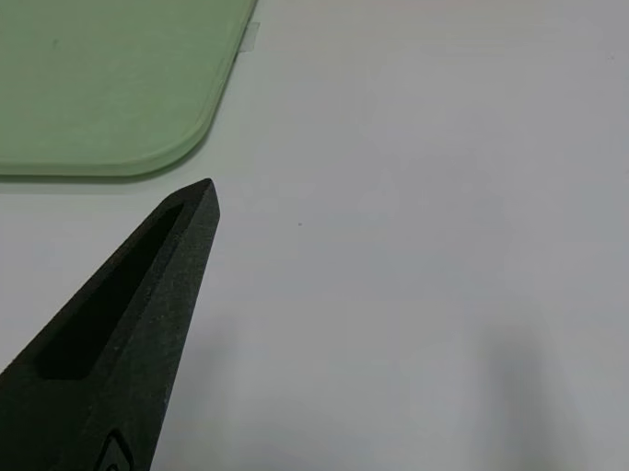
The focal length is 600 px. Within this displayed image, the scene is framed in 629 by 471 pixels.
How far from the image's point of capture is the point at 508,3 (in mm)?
346

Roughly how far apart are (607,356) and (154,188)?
0.191 meters

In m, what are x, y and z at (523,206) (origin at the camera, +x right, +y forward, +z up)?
(0.086, 0.237, 0.012)

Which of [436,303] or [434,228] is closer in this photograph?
[436,303]

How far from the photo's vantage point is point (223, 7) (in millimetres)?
362

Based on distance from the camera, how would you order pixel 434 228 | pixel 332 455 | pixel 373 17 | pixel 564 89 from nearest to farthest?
1. pixel 332 455
2. pixel 434 228
3. pixel 564 89
4. pixel 373 17

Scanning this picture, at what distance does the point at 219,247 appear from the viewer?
239 mm

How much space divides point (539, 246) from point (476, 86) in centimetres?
10.7

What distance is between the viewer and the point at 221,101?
303mm

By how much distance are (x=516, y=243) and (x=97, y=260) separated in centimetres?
16.2

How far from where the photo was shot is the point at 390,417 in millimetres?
185

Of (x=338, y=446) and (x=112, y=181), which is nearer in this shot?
(x=338, y=446)

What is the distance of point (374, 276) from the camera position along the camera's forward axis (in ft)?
0.727

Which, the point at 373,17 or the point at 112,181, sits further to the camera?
the point at 373,17

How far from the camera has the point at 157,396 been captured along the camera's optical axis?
0.303ft

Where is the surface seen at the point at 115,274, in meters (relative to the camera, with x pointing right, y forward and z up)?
(-0.030, 0.095, -0.006)

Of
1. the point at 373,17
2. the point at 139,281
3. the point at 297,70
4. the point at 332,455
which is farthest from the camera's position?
the point at 373,17

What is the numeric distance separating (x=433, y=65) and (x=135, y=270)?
250 mm

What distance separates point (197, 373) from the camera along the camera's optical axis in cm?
20.3

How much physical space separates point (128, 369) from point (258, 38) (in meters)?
0.289

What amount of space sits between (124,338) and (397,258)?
0.504ft

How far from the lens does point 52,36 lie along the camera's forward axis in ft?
1.162

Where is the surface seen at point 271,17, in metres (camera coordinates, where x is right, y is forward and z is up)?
(-0.025, 0.356, 0.129)
